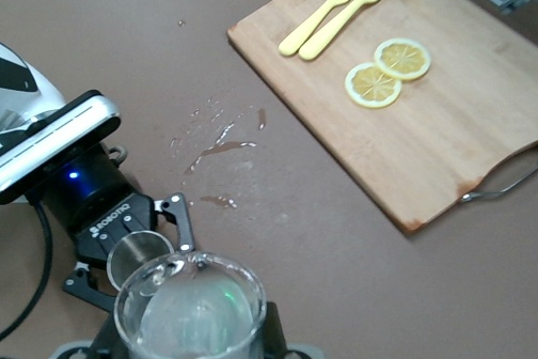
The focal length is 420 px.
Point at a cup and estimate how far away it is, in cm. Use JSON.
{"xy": [188, 310], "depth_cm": 15.0}
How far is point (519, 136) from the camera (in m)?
0.40
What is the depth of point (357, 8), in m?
0.49
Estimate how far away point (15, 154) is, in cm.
27.9
